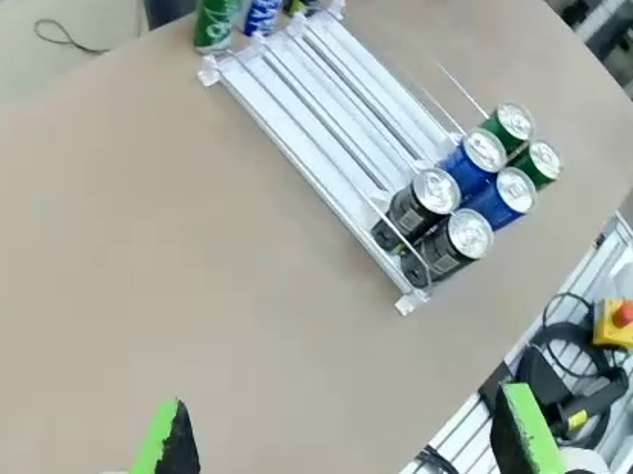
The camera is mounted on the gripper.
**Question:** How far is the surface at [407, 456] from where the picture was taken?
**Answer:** 0.569 metres.

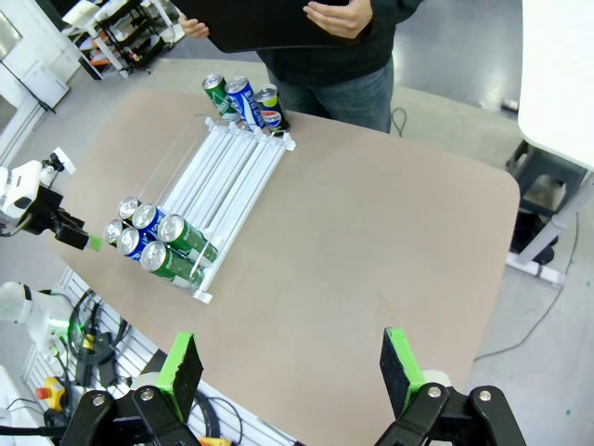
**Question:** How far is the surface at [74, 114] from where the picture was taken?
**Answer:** 2.687 metres.

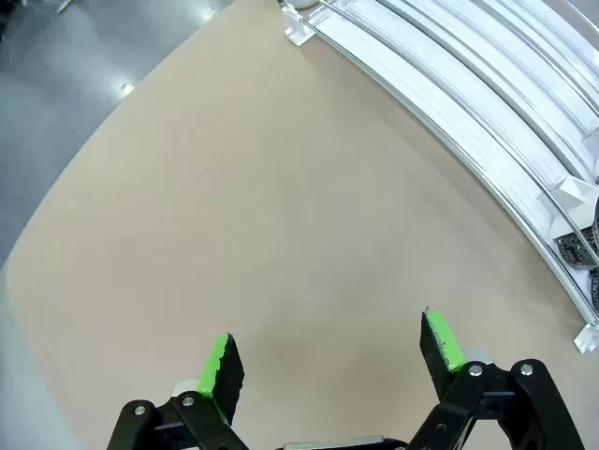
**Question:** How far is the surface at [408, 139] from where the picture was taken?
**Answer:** 0.245 metres.

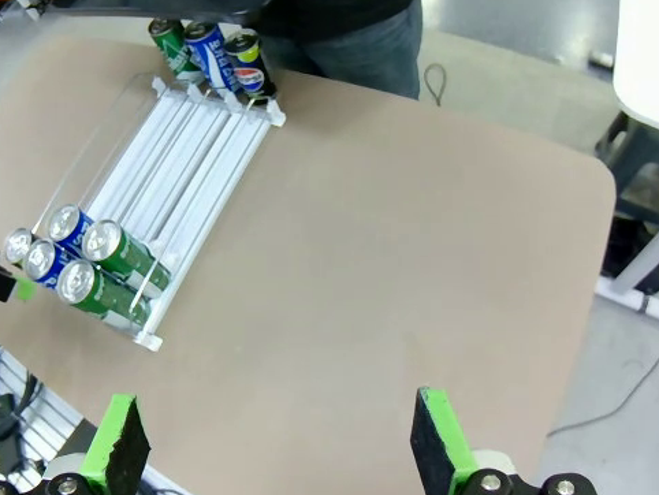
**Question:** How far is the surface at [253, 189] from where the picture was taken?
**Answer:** 0.666 metres.

